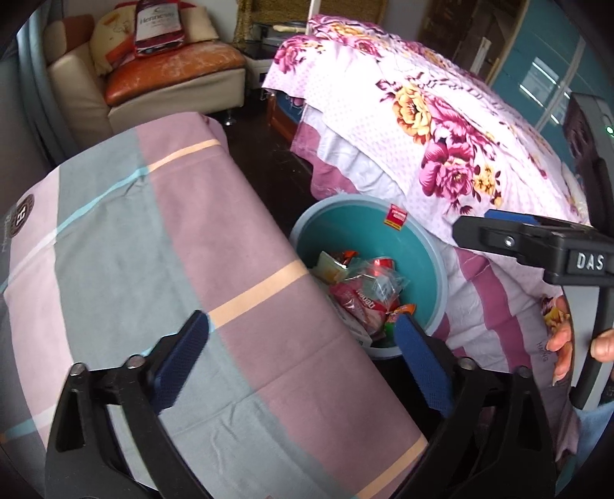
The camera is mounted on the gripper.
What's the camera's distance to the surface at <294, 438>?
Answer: About 0.140 meters
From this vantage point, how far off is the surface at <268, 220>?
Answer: About 0.232 meters
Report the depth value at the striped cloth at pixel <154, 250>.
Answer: About 0.194 meters
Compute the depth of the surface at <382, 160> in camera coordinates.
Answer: About 0.436 meters
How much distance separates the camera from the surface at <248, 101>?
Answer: About 1.186 meters
